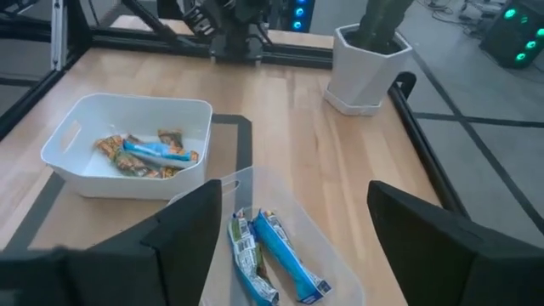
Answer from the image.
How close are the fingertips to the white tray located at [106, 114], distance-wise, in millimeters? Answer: approx. 438 mm
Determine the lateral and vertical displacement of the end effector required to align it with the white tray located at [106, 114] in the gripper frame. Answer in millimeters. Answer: 275 mm to the left, then 41 mm down
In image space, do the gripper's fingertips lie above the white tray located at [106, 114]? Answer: no
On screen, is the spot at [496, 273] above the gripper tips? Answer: no
